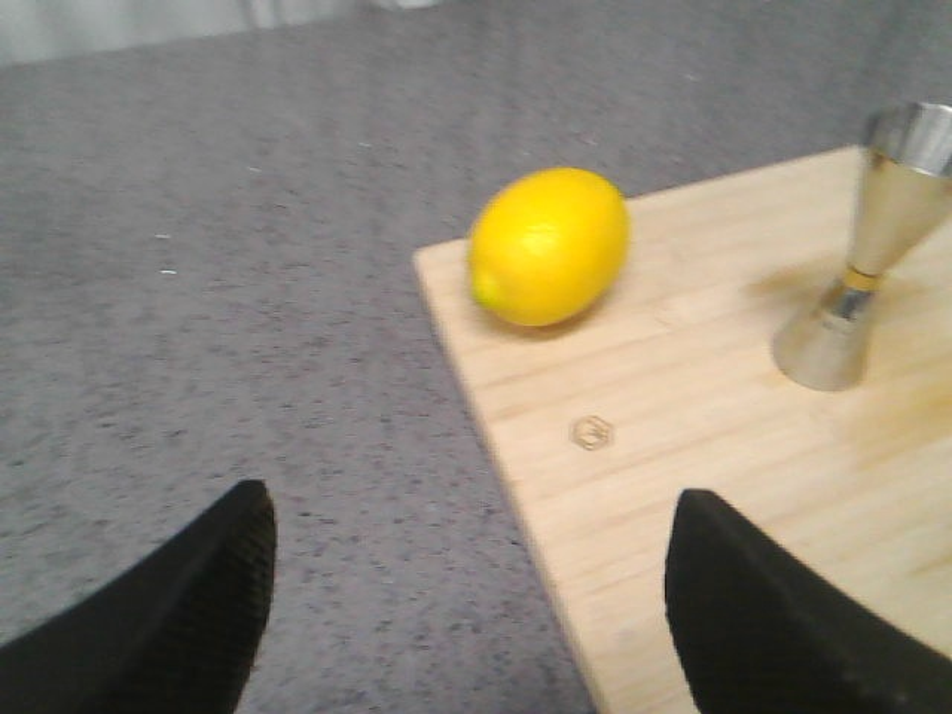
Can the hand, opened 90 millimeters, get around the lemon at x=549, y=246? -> Yes
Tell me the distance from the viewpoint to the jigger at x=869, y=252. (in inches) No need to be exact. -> 11
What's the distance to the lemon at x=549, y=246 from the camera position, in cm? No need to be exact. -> 30
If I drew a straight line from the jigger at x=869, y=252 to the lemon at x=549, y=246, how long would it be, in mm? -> 119
